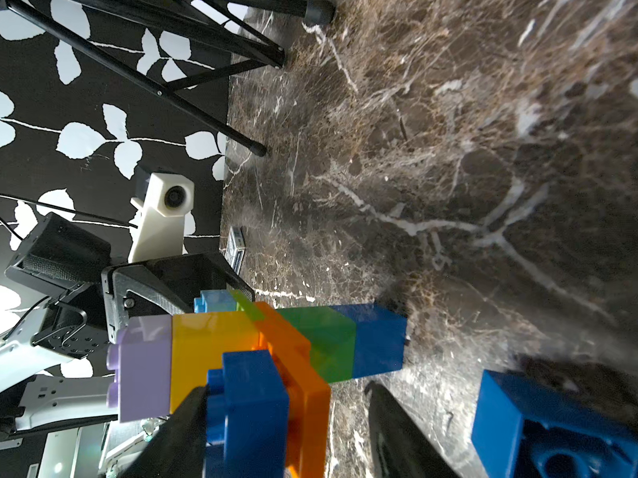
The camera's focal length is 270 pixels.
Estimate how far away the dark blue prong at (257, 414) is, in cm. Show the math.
Physical size ≈ 2.5 cm
Endpoints: (207, 414), (288, 414)
Apparent size = 288 − 207 = 81 px
Distance from the camera = focal length × physical size ÷ apparent size = 270 × 2.5 ÷ 81 = 8.3 cm
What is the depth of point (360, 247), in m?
0.211
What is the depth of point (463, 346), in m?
0.135
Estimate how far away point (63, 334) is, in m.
0.303
